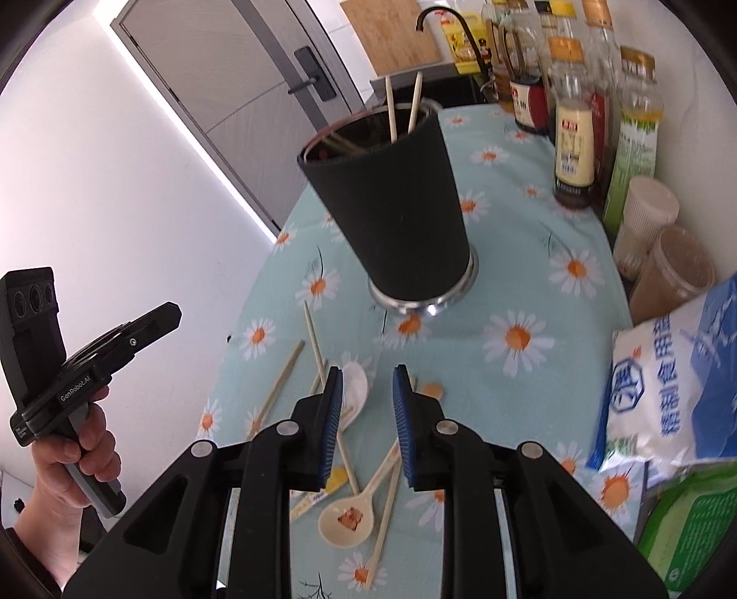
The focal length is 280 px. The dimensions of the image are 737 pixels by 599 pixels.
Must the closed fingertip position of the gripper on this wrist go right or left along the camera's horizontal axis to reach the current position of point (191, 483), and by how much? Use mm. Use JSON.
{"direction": "left", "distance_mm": 45}

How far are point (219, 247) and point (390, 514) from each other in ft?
5.373

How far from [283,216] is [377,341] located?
5.252 feet

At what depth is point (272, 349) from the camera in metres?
0.320

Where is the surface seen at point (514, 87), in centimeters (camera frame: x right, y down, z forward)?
(24.8, -36.3, 31.4)

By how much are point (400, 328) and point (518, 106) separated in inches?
17.14

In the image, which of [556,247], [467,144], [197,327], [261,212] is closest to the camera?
[556,247]

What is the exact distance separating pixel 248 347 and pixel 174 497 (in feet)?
1.011

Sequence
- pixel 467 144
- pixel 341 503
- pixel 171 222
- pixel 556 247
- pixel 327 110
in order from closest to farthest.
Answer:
pixel 341 503, pixel 556 247, pixel 467 144, pixel 327 110, pixel 171 222

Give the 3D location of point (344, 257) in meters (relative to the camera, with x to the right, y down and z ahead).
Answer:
(-0.026, -0.061, 0.357)

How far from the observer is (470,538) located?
0.130ft

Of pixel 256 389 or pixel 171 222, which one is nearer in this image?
pixel 256 389

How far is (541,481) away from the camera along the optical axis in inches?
2.04

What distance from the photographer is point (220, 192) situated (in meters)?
1.433

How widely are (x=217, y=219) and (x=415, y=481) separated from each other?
172.5 cm

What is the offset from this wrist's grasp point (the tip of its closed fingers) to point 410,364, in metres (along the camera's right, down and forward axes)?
(0.038, 0.015, 0.113)

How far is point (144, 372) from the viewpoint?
1038 millimetres

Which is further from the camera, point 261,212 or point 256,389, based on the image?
point 261,212

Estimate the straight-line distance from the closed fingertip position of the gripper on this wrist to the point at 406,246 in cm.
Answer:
11.5

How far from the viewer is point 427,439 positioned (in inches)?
3.01

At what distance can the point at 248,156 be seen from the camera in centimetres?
129.1

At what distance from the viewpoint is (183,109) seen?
990 mm

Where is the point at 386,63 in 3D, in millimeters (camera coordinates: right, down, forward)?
(79, -899, 760)

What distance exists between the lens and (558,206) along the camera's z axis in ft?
0.866

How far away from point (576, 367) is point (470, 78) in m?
1.004

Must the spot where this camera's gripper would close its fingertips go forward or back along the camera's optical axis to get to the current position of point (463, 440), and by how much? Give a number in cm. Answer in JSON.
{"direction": "back", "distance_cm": 5.7}

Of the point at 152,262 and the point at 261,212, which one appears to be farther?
the point at 261,212
